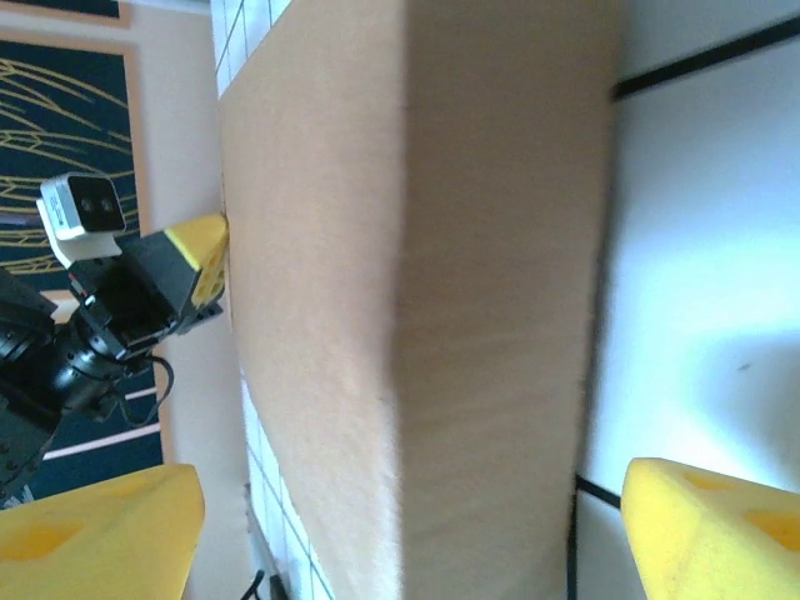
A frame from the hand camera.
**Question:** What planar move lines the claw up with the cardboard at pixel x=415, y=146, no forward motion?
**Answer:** Right 1 mm; up 58 mm

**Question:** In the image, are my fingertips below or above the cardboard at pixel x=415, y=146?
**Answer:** Below

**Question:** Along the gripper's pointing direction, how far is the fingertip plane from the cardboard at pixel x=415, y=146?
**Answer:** 27 mm

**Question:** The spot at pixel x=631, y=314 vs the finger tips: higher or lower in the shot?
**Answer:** Higher

